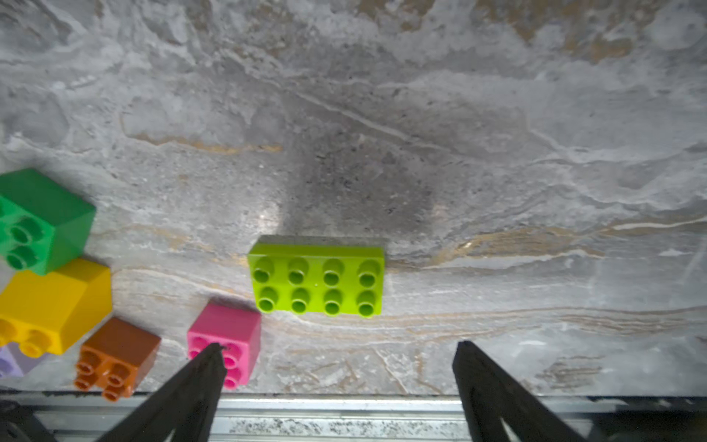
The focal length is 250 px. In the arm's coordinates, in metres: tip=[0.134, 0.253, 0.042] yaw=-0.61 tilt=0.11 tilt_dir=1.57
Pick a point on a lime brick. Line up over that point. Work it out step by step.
Lime brick: pixel (305, 278)
Spot straight below the gripper: (348, 305)
Error right in the image ≈ -0.019 m
Error up in the image ≈ 0.017 m
Image right, in the arm's axes = (cos(yaw), sin(yaw)) = (cos(-0.61), sin(-0.61)) = (0.820, -0.573)
Image up, in the arm's axes = (-sin(yaw), cos(yaw)) = (0.573, 0.820)
Move = error right * image right + error up * image up = -0.019 * (0.820, -0.573) + 0.017 * (0.573, 0.820) = (-0.006, 0.025) m
New position = tip + move = (0.134, 0.253) + (-0.006, 0.025) = (0.128, 0.278) m
Length of the move = sqrt((-0.006)^2 + 0.025^2) = 0.026 m
Lined up before the move (within 0.02 m)? 0.026 >= 0.02, so no
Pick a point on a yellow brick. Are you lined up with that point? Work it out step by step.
Yellow brick: pixel (55, 306)
Spot straight below the gripper: (348, 305)
Error right in the image ≈ -0.141 m
Error up in the image ≈ 0.000 m
Image right, in the arm's axes = (cos(yaw), sin(yaw)) = (cos(-0.61), sin(-0.61)) = (0.820, -0.573)
Image up, in the arm's axes = (-sin(yaw), cos(yaw)) = (0.573, 0.820)
Move = error right * image right + error up * image up = -0.141 * (0.820, -0.573) + 0.000 * (0.573, 0.820) = (-0.116, 0.081) m
New position = tip + move = (0.134, 0.253) + (-0.116, 0.081) = (0.018, 0.334) m
Length of the move = sqrt((-0.116)^2 + 0.081^2) = 0.141 m
Lined up (within 0.02 m)? 0.141 >= 0.02, so no
